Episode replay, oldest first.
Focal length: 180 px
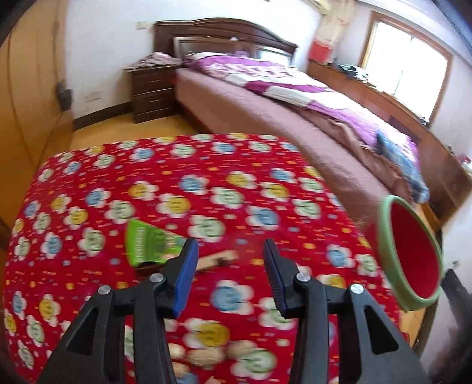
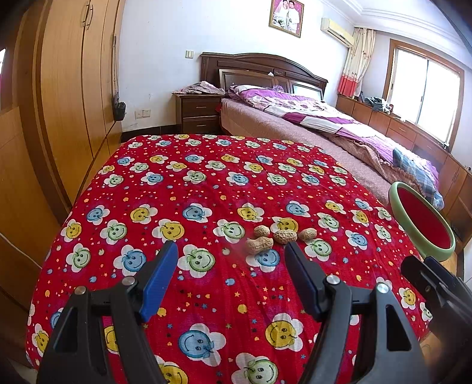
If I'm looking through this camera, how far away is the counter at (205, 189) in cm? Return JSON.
{"value_cm": 28.0}
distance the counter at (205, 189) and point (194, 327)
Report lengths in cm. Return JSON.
{"value_cm": 19.8}
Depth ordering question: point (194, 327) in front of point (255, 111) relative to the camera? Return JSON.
{"value": true}
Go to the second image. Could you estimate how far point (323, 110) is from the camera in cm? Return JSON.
{"value_cm": 181.7}
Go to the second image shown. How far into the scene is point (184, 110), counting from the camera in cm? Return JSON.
{"value_cm": 160.4}
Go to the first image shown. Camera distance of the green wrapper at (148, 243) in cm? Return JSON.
{"value_cm": 17.4}
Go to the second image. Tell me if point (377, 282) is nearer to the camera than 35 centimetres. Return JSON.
{"value": true}
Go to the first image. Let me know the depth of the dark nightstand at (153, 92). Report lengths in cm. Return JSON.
{"value_cm": 134.0}
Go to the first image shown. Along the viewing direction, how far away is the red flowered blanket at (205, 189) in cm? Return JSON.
{"value_cm": 25.3}
